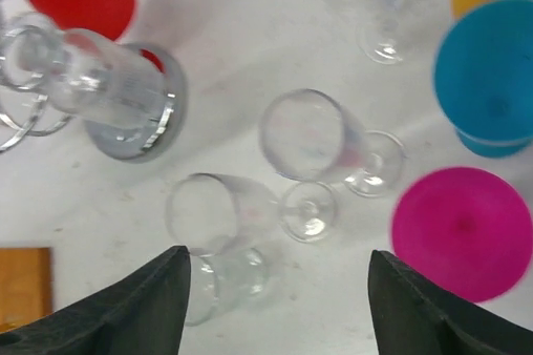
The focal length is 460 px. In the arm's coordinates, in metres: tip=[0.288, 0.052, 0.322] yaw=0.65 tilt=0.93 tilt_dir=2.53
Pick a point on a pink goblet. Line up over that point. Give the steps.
Pink goblet: pixel (464, 231)
Going straight down, the gripper lands at: (407, 215)
Error right in the image: about 0.055 m
Error up in the image: about -0.003 m
Image right, in the arm's axes = (cos(yaw), sin(yaw)) = (cos(0.65), sin(0.65)) = (0.796, 0.605)
Image up, in the arm's axes = (-sin(yaw), cos(yaw)) = (-0.605, 0.796)
Move = error right * image right + error up * image up = 0.055 * (0.796, 0.605) + (-0.003) * (-0.605, 0.796) = (0.046, 0.031) m
Goal = tip + move = (0.288, 0.052) + (0.046, 0.031) = (0.334, 0.083) m
Length of the move = sqrt(0.046^2 + 0.031^2) = 0.055 m
Lined up before moving (within 0.02 m)? 0.055 >= 0.02, so no
